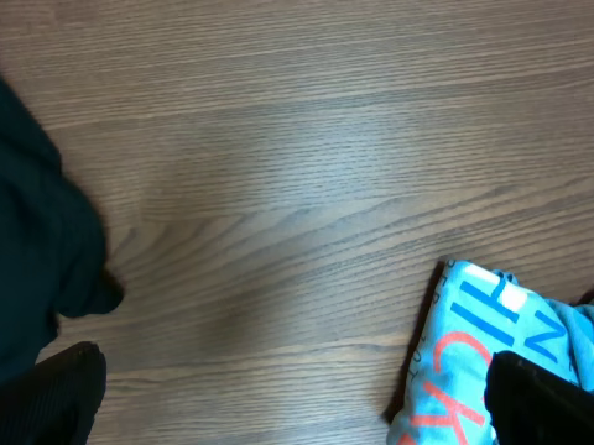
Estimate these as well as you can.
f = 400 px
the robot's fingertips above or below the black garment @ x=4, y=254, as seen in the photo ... below
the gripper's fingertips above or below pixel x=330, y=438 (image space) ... above
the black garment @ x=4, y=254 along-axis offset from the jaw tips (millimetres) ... 188
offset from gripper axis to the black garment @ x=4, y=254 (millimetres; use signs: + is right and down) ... [-222, 81]
